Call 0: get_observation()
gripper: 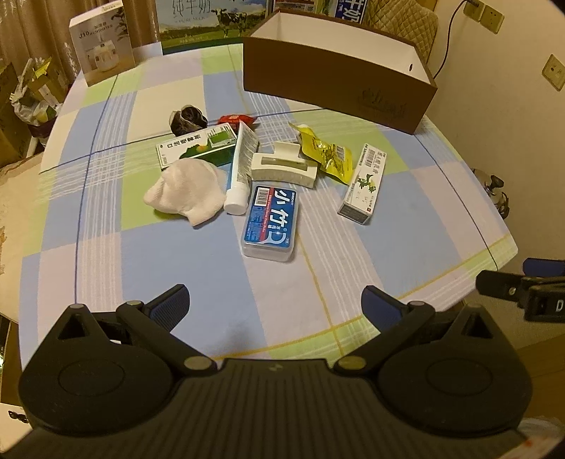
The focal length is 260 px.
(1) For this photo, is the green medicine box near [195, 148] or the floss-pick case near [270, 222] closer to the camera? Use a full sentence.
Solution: Comparing the green medicine box near [195, 148] and the floss-pick case near [270, 222], the smaller distance from the camera belongs to the floss-pick case.
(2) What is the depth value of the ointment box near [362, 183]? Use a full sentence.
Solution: In this image, the depth of the ointment box near [362, 183] is roughly 33.0 cm.
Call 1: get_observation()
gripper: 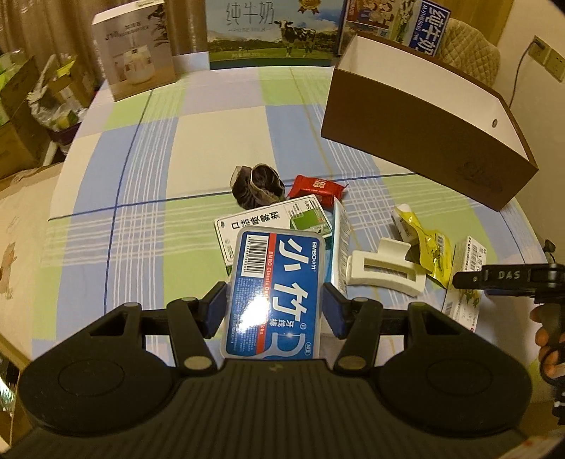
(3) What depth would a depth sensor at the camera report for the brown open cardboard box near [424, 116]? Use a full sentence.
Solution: The brown open cardboard box near [424, 116] sits 27.8 cm from the camera.
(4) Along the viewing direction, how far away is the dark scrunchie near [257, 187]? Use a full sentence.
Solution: The camera sees the dark scrunchie near [257, 187] at a depth of 27.5 cm.
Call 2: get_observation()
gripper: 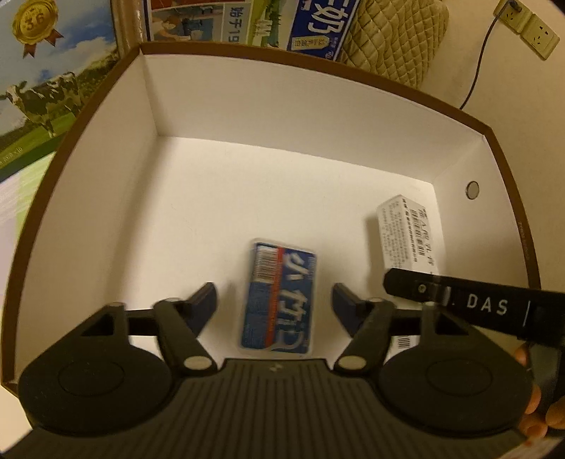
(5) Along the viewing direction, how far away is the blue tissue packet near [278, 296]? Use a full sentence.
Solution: The z-distance from the camera to the blue tissue packet near [278, 296] is 17.8 cm.
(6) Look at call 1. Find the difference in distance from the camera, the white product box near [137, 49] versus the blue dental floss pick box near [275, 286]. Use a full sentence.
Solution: The white product box near [137, 49] is more remote from the camera than the blue dental floss pick box near [275, 286] by 21.3 cm.
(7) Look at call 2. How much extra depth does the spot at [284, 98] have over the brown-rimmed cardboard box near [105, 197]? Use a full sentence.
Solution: Subtracting the depth of the brown-rimmed cardboard box near [105, 197] from that of the spot at [284, 98] gives 4.1 cm.
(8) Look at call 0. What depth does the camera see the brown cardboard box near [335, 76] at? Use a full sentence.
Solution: The brown cardboard box near [335, 76] sits 38.8 cm from the camera.
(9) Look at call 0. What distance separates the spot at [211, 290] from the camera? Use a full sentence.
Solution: The distance between the lens and the spot at [211, 290] is 27.5 cm.
